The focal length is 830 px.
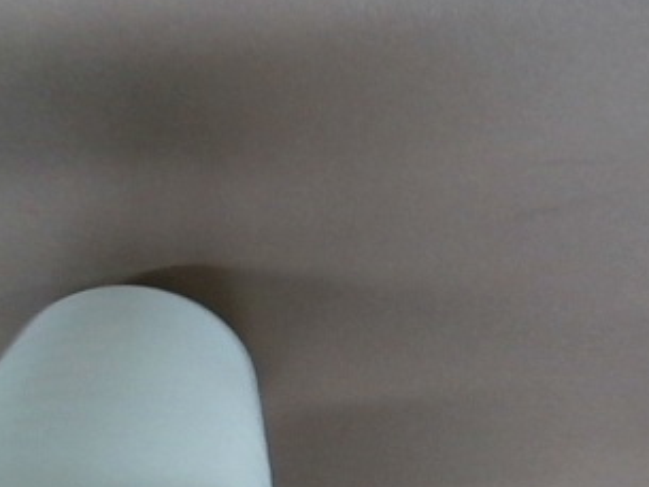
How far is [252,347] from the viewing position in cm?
19.4

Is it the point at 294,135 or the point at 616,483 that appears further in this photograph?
the point at 616,483

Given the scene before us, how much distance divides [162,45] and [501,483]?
5.21 inches

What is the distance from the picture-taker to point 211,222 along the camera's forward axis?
0.604ft

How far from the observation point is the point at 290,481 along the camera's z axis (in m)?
0.205

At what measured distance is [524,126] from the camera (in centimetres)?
17.8

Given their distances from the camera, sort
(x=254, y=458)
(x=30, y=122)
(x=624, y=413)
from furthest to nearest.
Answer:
1. (x=624, y=413)
2. (x=30, y=122)
3. (x=254, y=458)

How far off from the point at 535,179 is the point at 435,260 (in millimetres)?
28

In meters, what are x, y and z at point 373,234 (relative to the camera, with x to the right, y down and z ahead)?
(0.011, -0.002, 0.185)

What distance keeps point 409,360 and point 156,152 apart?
76mm

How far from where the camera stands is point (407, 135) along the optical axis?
17.9cm

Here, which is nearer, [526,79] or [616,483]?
[526,79]

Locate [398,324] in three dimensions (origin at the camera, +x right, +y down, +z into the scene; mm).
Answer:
(17, 19, 192)

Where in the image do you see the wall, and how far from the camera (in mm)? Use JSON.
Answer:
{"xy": [388, 9], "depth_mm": 171}

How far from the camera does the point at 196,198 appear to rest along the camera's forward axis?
0.599 feet

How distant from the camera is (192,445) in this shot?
0.465 feet

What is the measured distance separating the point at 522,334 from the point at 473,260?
2.2cm

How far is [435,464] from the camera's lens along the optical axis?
204 millimetres
